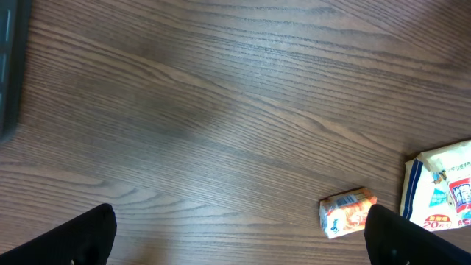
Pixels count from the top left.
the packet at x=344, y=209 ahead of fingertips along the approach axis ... 17.4 cm
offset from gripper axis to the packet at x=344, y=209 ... Right: 14.7 cm, down: 16.3 cm
